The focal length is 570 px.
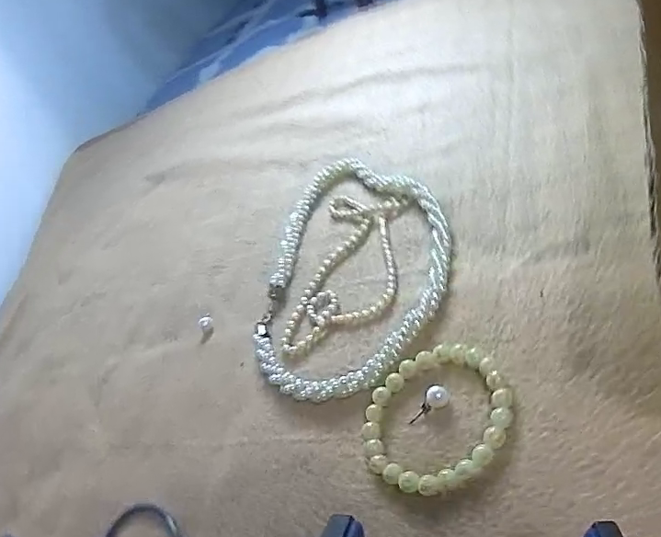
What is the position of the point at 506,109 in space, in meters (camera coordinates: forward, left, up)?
(0.316, -0.098, 0.097)

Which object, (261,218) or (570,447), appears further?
(261,218)

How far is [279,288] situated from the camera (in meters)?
0.301

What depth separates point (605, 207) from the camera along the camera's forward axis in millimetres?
229

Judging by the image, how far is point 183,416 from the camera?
28.1 cm

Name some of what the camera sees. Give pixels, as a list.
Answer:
- pearl necklace (359, 285)
- pale yellow bead bracelet (439, 420)

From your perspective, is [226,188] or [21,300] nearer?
[226,188]

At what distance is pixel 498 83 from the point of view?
33.9cm

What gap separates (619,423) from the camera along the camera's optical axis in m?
0.164

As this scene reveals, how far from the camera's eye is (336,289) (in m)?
0.280

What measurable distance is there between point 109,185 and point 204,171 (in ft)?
0.585

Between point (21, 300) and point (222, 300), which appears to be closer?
point (222, 300)

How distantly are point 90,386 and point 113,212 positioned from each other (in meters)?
0.218

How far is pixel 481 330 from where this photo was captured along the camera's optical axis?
0.718ft

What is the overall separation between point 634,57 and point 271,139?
26.6 centimetres

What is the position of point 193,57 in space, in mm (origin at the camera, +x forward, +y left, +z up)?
(885, 240, 354)

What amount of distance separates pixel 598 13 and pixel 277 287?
298mm

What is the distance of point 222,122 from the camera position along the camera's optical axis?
52.0cm
